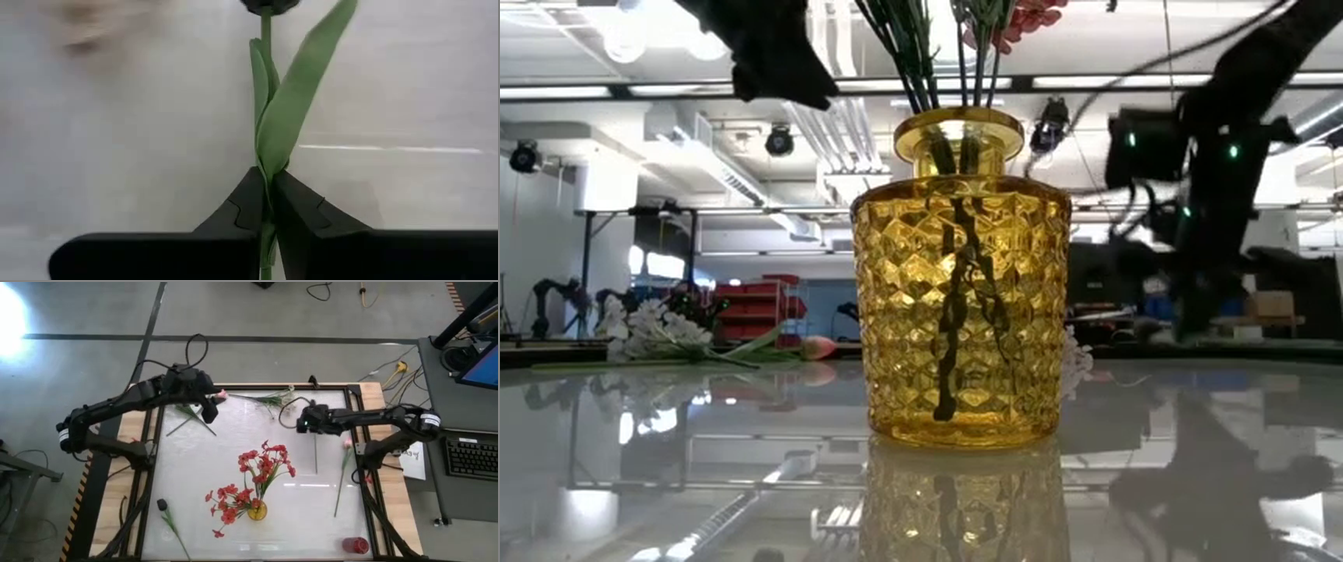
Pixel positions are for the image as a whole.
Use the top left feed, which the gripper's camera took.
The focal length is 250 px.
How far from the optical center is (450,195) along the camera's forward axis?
138 mm

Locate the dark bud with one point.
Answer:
[268,4]

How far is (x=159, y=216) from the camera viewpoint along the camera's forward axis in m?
0.145

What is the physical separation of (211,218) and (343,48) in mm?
132

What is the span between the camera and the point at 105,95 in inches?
6.11

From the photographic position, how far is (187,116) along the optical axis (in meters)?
0.151

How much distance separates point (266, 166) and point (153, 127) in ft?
0.273

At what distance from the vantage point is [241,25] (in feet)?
0.513

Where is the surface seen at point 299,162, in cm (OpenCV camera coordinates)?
(2.9, 1.4, 14.4)

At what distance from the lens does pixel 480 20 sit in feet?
0.489

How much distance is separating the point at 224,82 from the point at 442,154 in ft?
0.430

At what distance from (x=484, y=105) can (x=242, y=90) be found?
0.455 feet

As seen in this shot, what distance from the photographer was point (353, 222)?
0.064 m

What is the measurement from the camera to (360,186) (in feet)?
0.463

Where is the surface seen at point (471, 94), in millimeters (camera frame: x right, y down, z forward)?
(128, -25, 144)
